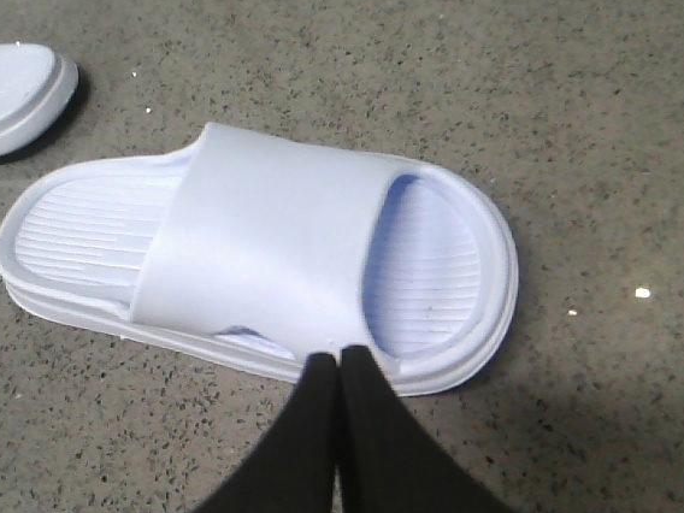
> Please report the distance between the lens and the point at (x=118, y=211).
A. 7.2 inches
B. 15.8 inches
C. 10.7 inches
C. 10.7 inches
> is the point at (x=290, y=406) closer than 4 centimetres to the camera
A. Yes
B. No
B. No
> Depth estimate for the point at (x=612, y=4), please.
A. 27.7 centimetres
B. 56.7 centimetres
A. 27.7 centimetres
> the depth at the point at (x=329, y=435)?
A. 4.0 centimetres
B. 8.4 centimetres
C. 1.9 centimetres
B. 8.4 centimetres
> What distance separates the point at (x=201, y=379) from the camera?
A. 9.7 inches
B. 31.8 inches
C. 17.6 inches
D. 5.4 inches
A. 9.7 inches
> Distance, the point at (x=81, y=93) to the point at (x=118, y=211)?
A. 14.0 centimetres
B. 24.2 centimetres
A. 14.0 centimetres
